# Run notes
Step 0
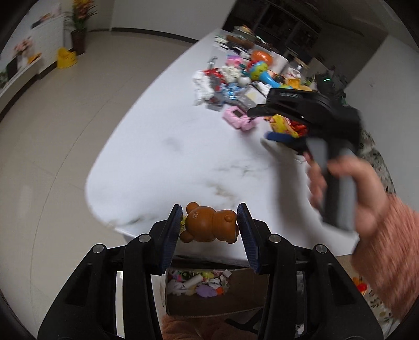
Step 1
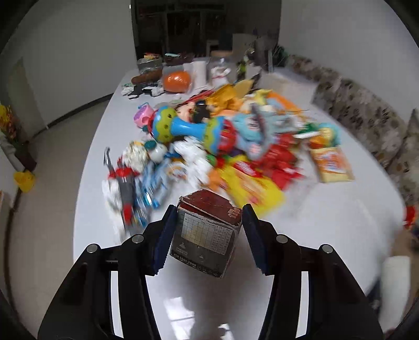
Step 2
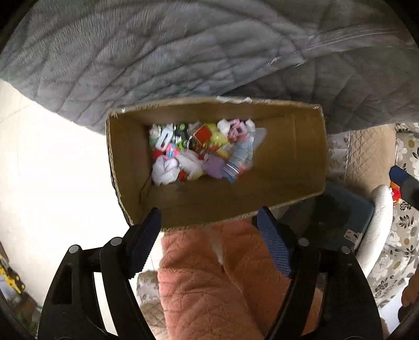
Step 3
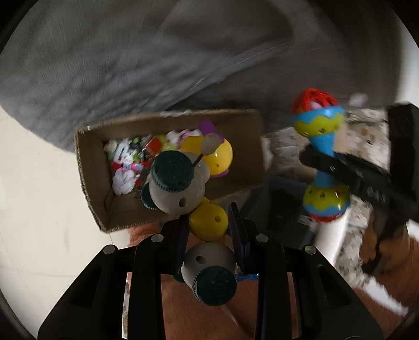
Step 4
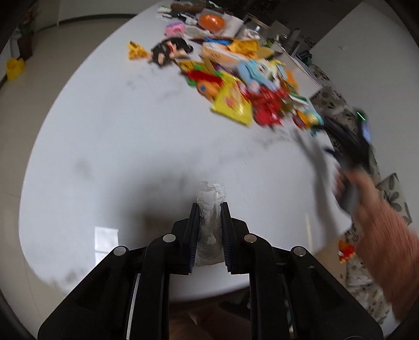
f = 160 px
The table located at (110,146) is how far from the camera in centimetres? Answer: 17 cm.
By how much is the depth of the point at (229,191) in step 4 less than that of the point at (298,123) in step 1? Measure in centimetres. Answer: 5 cm.
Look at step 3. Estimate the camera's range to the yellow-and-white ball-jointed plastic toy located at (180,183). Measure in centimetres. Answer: 8 cm.
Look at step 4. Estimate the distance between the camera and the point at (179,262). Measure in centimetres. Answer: 6 cm.
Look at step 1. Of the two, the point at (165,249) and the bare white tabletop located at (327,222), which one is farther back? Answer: The bare white tabletop located at (327,222).
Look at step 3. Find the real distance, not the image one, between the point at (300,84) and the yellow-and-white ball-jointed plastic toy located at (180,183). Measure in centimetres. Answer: 22 cm.
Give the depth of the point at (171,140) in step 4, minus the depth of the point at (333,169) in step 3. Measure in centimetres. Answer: 10 cm.
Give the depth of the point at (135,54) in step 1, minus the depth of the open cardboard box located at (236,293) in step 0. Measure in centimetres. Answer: 141 cm.
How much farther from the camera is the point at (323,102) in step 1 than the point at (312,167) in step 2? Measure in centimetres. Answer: 91 cm.
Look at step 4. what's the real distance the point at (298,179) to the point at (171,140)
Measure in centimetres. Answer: 25 cm.
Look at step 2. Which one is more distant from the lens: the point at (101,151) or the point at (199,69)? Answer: The point at (101,151).
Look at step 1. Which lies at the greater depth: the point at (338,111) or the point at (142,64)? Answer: The point at (338,111).
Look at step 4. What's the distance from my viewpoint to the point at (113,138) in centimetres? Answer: 17 cm.
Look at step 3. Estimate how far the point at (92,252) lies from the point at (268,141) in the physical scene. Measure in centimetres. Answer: 110 cm.
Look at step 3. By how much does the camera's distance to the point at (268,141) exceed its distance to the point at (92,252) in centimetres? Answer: 39 cm.
